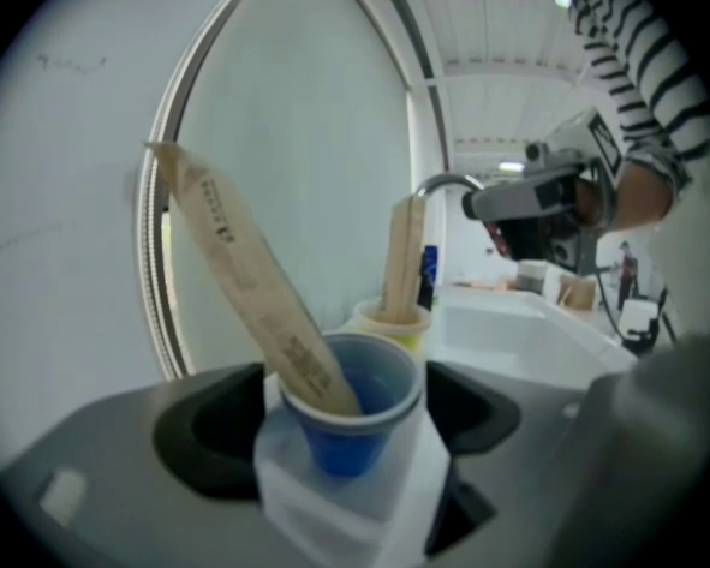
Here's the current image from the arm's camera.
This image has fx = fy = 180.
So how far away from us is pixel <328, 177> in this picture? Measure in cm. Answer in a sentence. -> Pixel <328, 177> lies at roughly 41.7 centimeters from the camera.
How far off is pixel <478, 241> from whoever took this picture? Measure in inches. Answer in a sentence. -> In camera coordinates, pixel <478, 241> has a depth of 144.2 inches.
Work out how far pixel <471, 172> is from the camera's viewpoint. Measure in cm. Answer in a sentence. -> From where the picture was taken, pixel <471, 172> is about 329.2 centimeters away.
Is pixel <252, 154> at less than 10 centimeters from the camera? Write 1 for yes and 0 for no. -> 0
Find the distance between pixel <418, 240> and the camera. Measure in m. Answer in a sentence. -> In camera coordinates, pixel <418, 240> has a depth of 0.188 meters.
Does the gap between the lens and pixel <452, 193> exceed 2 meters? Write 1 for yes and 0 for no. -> 1
